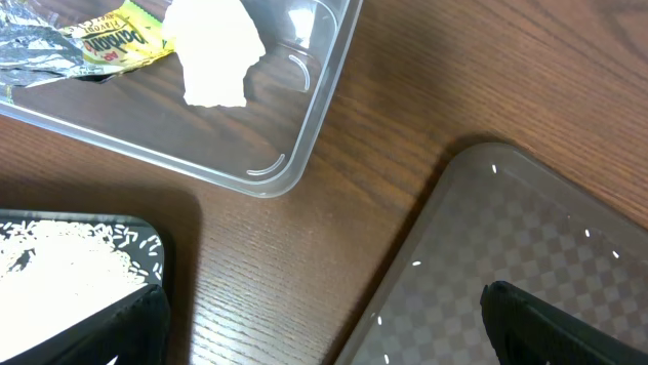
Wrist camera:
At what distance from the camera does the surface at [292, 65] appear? 0.266 meters
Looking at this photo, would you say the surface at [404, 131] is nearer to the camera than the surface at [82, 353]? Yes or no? no
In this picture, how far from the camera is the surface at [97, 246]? 0.236 meters
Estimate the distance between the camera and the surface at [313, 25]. 0.270 meters
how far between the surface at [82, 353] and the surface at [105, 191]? 0.218 meters
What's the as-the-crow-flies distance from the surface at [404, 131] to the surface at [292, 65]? 0.104 meters
